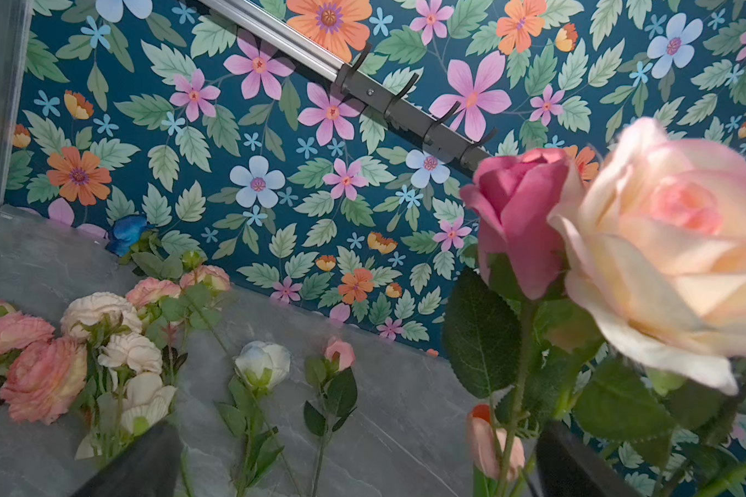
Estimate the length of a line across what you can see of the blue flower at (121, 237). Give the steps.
True span: about 6.6 cm
Opposite edges: (111, 251), (139, 215)
Span in the image = sqrt((139 - 111)^2 + (251 - 215)^2) = 46 px
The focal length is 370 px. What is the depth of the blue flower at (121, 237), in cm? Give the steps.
Distance from the camera = focal length * true span / span in the image = 370 * 6.6 / 46 = 53.1 cm
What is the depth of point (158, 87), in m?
0.530
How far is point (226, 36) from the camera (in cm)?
51.3
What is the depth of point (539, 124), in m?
0.635
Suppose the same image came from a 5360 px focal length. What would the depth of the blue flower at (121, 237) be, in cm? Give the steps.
Distance from the camera = focal length * true span / span in the image = 5360 * 6.6 / 46 = 769.0 cm
